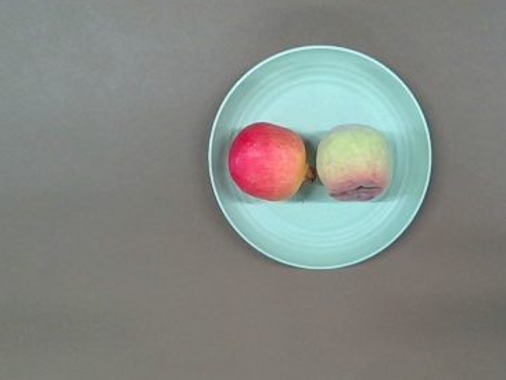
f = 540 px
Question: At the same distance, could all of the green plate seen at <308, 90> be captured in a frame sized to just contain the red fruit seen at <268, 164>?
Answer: no

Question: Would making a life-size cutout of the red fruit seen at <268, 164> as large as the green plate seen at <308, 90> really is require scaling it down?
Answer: no

